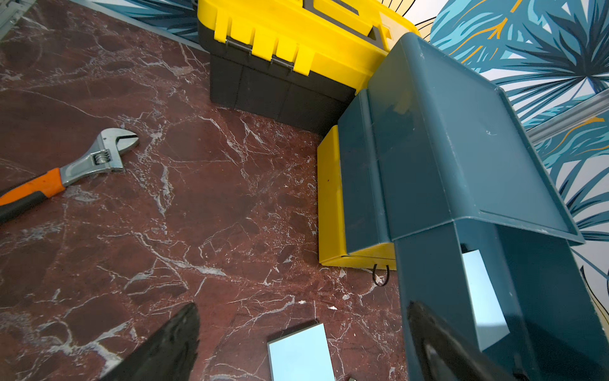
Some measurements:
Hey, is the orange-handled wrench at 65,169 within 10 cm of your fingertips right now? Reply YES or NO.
NO.
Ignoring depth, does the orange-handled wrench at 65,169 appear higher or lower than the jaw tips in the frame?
Higher.
